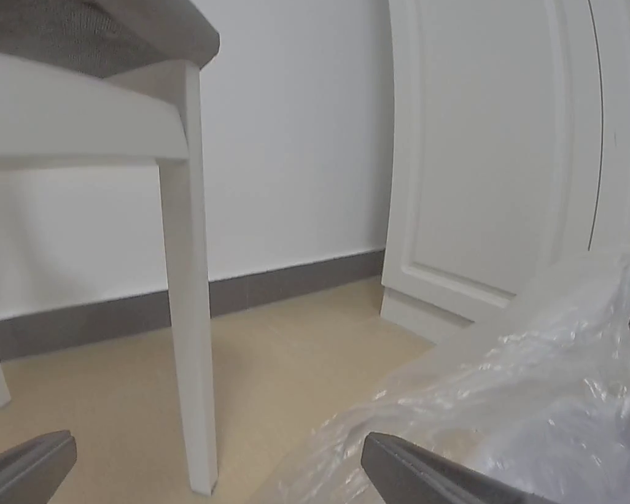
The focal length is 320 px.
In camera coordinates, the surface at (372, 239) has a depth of 104.2cm.
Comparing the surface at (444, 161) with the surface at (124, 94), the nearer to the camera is the surface at (124, 94).
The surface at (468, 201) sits 59.6cm from the camera.
